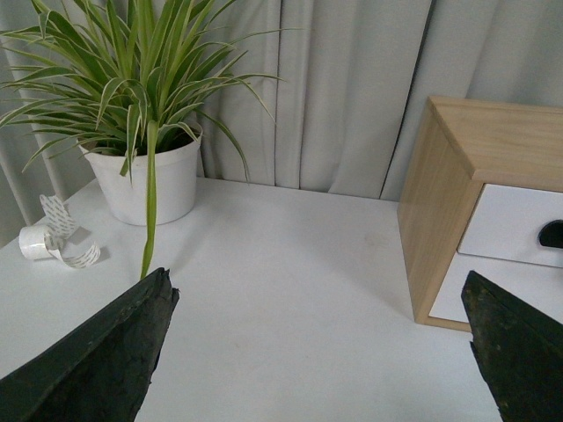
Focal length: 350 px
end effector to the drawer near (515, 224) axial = 7.9 inches
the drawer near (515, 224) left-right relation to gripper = right
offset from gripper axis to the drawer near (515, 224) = 8.3 inches to the right and 3.9 inches down
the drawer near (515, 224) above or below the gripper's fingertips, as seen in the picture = above
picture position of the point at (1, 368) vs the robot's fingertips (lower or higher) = lower
